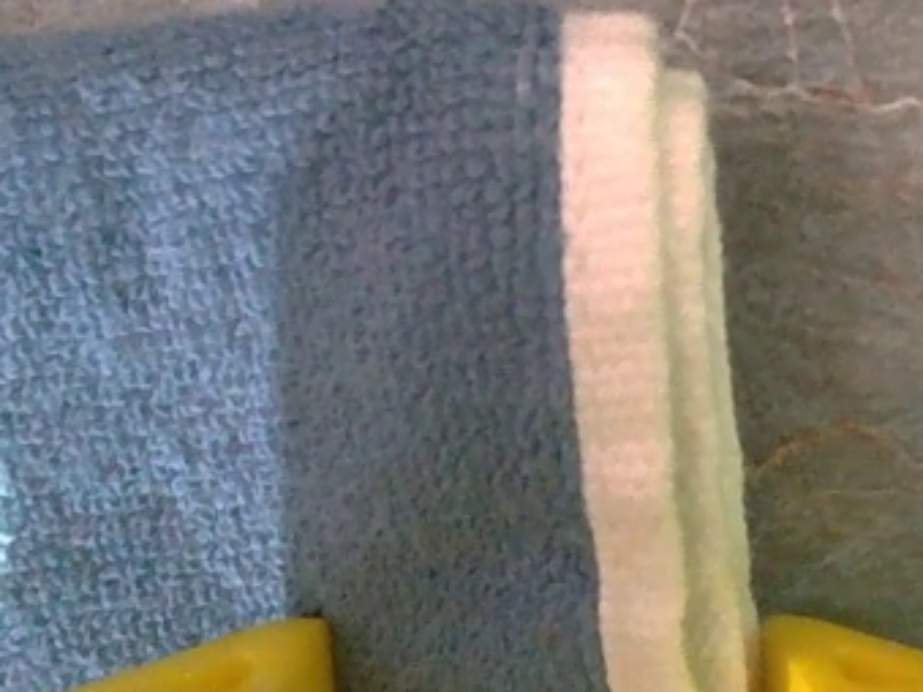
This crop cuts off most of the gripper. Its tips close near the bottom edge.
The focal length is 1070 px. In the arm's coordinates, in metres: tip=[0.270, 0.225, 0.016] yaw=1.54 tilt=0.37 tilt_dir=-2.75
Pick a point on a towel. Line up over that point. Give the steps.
Towel: pixel (202, 333)
Where the gripper would land: (543, 669)
Error right in the picture ≈ -0.025 m
Error up in the picture ≈ 0.031 m
Picture right, in the arm's axes = (cos(yaw), sin(yaw)) = (cos(1.54), sin(1.54)) = (0.031, 1.000)
Picture up, in the arm's axes = (-sin(yaw), cos(yaw)) = (-1.000, 0.031)
Move = error right × picture right + error up × picture up = -0.025 × (0.031, 1.000) + 0.031 × (-1.000, 0.031) = (-0.032, -0.024) m
New position = tip + move = (0.270, 0.225) + (-0.032, -0.024) = (0.238, 0.201) m
Distance to move = √((-0.032)² + (-0.024)²) = 0.040 m
Already lined up (within 0.02 m)? 0.040 ≥ 0.02, so no
